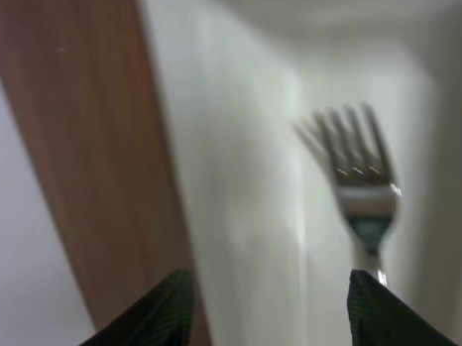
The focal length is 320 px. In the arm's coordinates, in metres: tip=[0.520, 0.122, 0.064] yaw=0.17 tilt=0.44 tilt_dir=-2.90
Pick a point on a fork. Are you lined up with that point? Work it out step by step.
Fork: pixel (367, 190)
Spot straight below the gripper: (328, 184)
Error right in the image ~ 0.018 m
Error up in the image ~ 0.002 m
Image right, in the arm's axes = (cos(yaw), sin(yaw)) = (cos(0.17), sin(0.17)) = (0.986, 0.169)
Image up, in the arm's axes = (-sin(yaw), cos(yaw)) = (-0.169, 0.986)
Move = error right * image right + error up * image up = 0.018 * (0.986, 0.169) + 0.002 * (-0.169, 0.986) = (0.017, 0.005) m
New position = tip + move = (0.520, 0.122) + (0.017, 0.005) = (0.537, 0.127) m
Distance to move = sqrt(0.017**2 + 0.005**2) = 0.018 m
Lined up (within 0.02 m)? 0.018 < 0.02, so yes
